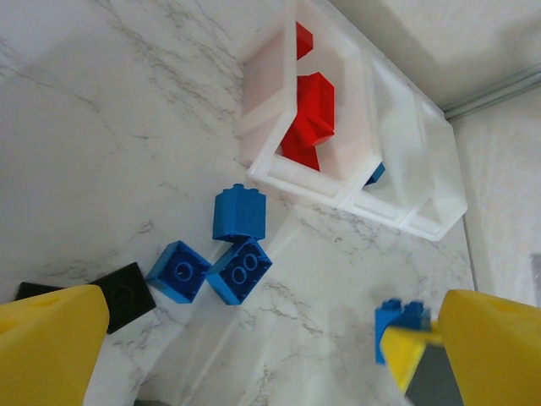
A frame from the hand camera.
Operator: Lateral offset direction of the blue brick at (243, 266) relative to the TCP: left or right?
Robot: Left
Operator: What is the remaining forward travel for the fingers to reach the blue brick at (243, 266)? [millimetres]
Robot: 135 millimetres
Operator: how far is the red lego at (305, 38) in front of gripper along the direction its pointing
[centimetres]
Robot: 29 centimetres
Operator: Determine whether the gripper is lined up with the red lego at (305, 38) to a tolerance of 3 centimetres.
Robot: No
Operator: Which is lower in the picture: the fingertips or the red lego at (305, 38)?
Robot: The fingertips
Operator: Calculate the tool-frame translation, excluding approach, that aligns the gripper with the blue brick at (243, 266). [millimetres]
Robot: Left by 24 millimetres / down by 101 millimetres
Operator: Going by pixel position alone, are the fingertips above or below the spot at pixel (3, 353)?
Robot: Above
